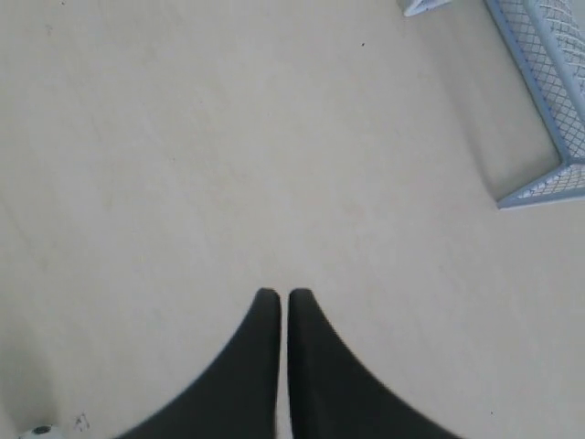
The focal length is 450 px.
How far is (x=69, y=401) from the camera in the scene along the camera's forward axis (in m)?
0.33

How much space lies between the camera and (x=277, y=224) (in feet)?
1.21

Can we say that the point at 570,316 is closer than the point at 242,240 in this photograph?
No

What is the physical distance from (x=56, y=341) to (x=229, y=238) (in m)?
0.14

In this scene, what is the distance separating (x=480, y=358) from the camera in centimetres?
39.0

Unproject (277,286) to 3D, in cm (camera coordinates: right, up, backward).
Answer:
(-1.1, -6.9, -36.4)

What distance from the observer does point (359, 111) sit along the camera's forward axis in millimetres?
394

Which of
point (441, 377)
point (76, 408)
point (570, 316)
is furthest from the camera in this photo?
point (570, 316)

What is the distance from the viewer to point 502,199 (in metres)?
0.41

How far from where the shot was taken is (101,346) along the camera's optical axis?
0.34 meters

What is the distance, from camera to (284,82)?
38.4 centimetres

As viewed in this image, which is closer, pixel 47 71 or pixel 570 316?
pixel 47 71

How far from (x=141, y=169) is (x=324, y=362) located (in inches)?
11.99

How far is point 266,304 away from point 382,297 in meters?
0.29

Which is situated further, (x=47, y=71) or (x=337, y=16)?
(x=337, y=16)

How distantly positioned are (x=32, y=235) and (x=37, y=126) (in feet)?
0.27

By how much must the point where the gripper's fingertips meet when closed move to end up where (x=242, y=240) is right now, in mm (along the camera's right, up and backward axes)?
(-38, -1, -243)

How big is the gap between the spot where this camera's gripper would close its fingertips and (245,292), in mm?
244

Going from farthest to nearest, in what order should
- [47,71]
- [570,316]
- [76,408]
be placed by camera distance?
[570,316]
[47,71]
[76,408]

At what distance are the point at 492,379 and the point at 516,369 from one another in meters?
0.03

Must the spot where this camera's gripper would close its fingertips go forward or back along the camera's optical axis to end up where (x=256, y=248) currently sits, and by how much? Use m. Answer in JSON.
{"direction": "forward", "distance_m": 0.244}

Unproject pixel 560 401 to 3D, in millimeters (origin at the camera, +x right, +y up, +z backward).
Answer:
(238, -177, -399)

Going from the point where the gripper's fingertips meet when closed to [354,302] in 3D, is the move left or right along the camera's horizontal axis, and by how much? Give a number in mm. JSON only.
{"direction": "right", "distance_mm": 53}

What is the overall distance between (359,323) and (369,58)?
0.755ft

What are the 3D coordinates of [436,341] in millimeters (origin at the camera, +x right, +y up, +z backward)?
(123, -119, -384)

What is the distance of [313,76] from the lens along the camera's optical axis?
0.39 metres

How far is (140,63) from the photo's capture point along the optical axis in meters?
0.36
